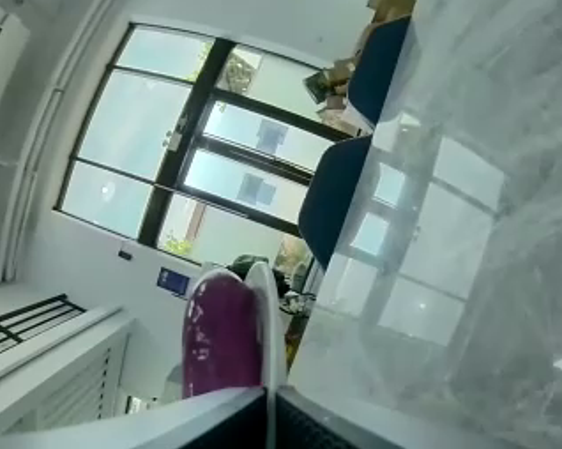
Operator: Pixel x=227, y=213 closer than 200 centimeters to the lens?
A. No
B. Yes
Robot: A
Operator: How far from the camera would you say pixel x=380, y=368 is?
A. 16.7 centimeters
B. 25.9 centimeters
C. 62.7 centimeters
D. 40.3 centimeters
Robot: B
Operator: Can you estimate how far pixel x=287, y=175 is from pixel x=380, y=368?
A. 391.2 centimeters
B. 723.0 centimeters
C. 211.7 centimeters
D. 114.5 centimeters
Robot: A
